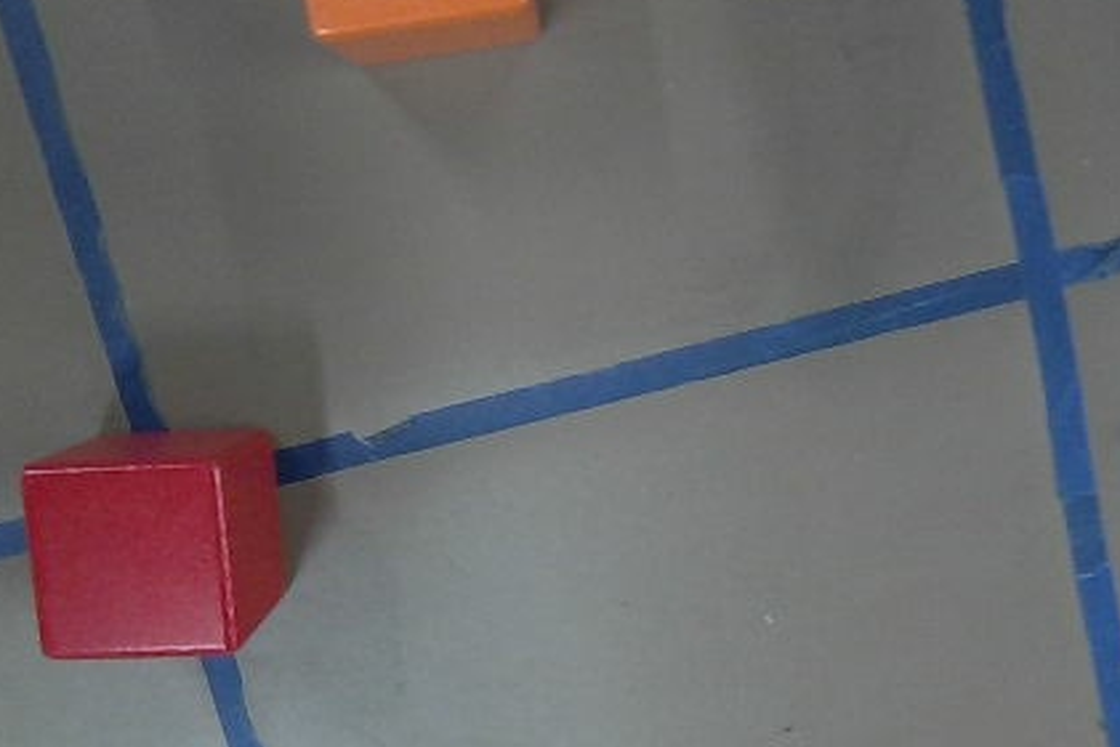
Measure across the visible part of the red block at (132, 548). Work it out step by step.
Physical size ≈ 6.3 cm
Opposite edges: (33, 560), (281, 531)
Size in pixels = sqrt((281 - 33)^2 + (560 - 531)^2) = 250 px
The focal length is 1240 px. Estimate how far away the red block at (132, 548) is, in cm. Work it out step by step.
Distance from the camera = focal length * physical size / size in pixels = 1240 * 6.3 / 250 = 31.2 cm
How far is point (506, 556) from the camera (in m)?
0.347
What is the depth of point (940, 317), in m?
0.332
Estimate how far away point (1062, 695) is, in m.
0.353
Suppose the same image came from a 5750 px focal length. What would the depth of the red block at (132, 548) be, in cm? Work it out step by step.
Distance from the camera = focal length * physical size / size in pixels = 5750 * 6.3 / 250 = 144.9 cm
